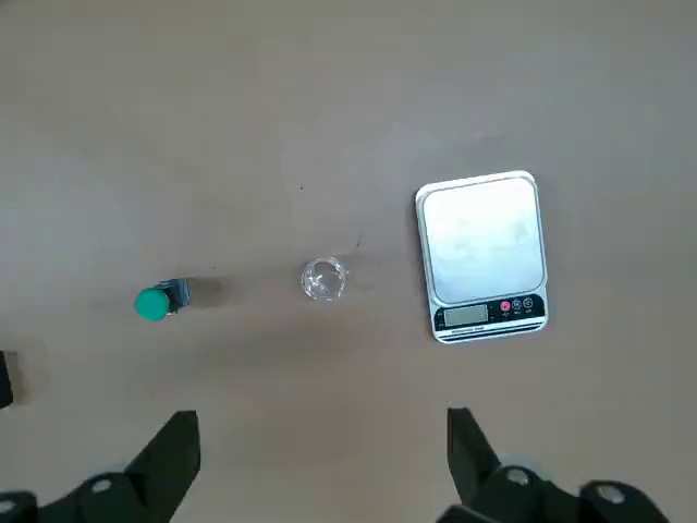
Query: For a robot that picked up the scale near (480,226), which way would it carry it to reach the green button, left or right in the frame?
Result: left
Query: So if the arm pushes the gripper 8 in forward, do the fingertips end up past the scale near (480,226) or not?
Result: no
